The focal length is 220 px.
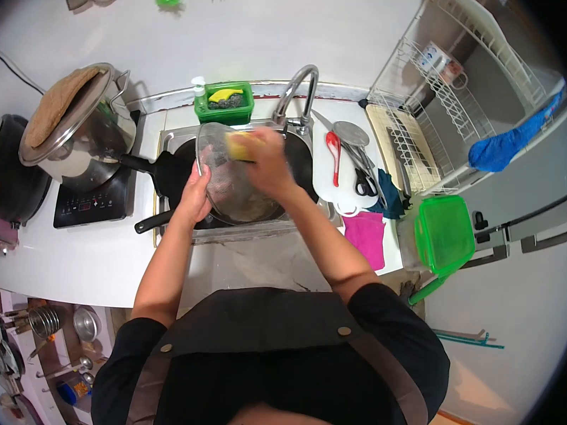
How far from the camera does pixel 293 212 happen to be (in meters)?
0.37

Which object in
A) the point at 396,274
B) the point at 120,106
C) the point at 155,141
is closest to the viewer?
the point at 120,106

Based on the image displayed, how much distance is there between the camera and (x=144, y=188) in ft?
1.57

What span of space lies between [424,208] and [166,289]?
1.834ft

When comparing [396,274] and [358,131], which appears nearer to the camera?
[358,131]

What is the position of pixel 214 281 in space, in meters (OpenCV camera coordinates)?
(-0.151, 0.154, 0.449)

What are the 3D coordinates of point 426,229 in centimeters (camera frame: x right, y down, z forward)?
(33.1, 3.7, 41.9)

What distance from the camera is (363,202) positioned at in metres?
0.55

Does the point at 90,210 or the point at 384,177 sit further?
the point at 384,177

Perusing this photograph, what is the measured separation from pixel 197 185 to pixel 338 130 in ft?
1.37

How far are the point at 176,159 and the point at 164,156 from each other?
0.04m

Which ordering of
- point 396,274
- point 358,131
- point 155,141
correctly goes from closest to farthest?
1. point 155,141
2. point 358,131
3. point 396,274

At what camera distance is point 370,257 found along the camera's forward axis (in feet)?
1.69

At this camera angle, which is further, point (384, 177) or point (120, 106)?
point (384, 177)

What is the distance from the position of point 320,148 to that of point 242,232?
31.9 centimetres

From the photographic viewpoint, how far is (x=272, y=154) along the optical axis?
1.198 ft

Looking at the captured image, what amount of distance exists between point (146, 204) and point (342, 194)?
0.51 metres

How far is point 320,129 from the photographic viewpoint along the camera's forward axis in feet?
2.01

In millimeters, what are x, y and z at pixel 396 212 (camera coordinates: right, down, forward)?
(332, 0, 578)

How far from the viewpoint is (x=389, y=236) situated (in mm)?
550

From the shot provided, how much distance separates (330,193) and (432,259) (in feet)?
1.01

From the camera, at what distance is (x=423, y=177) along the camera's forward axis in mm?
567

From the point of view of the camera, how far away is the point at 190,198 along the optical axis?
378 mm
